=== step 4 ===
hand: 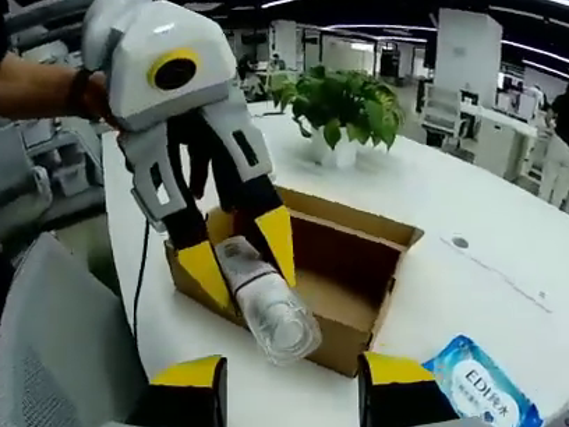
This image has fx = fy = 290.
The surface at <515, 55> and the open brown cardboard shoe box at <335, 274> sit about 250 in from each other.
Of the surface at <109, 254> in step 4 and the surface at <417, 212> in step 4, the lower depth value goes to the surface at <417, 212> in step 4.
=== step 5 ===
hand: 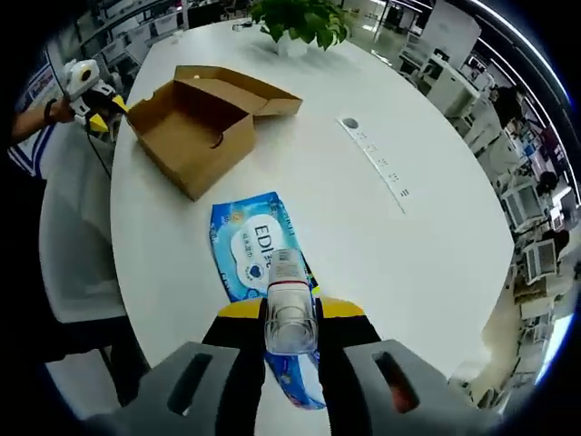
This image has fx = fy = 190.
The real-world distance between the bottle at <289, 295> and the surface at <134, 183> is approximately 16 in.
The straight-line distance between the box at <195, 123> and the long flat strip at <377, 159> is 17 in.
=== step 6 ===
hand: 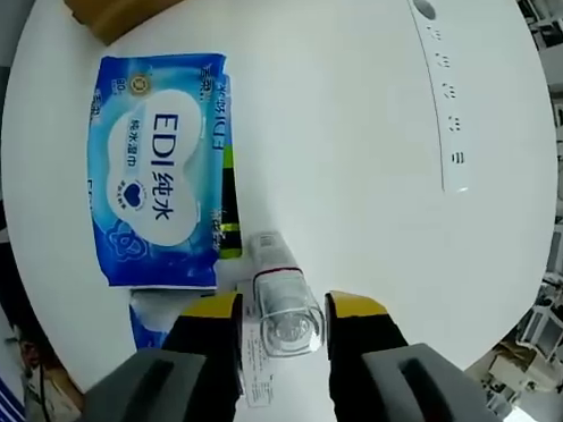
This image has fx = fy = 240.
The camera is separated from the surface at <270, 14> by 7 in.
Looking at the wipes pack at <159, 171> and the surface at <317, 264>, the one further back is the surface at <317, 264>.
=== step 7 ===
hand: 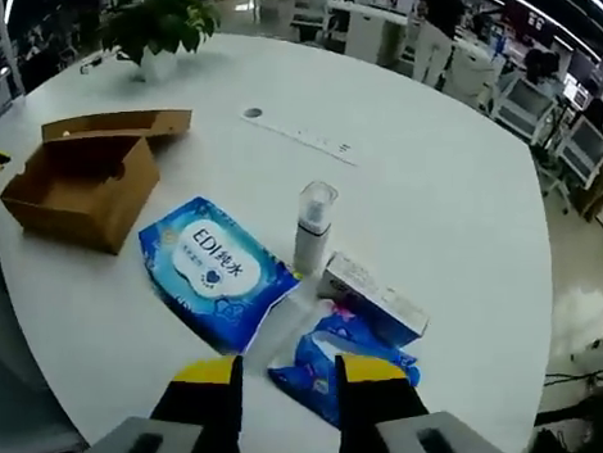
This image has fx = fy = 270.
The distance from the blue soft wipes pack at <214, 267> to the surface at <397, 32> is 133 in.
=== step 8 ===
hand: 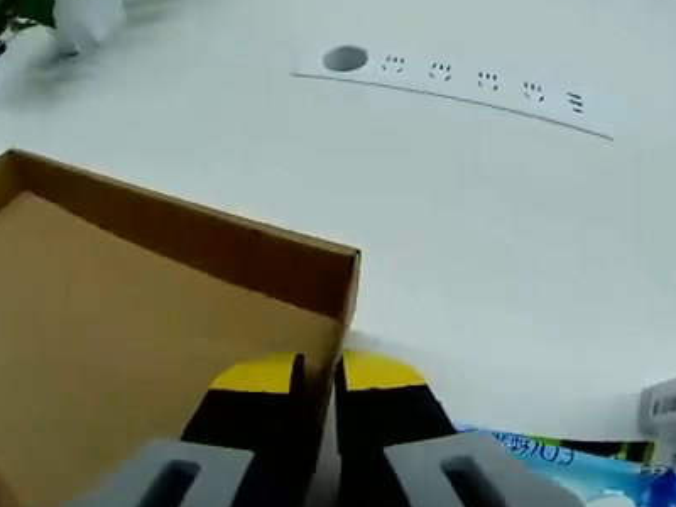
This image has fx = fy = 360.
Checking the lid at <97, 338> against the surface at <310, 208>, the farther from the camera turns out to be the surface at <310, 208>.
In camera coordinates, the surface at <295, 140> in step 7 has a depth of 19 in.
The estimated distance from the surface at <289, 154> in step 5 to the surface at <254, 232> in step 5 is 7 in.
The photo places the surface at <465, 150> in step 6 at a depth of 9 in.
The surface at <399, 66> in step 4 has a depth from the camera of 206 in.
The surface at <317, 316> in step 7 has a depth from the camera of 10 in.
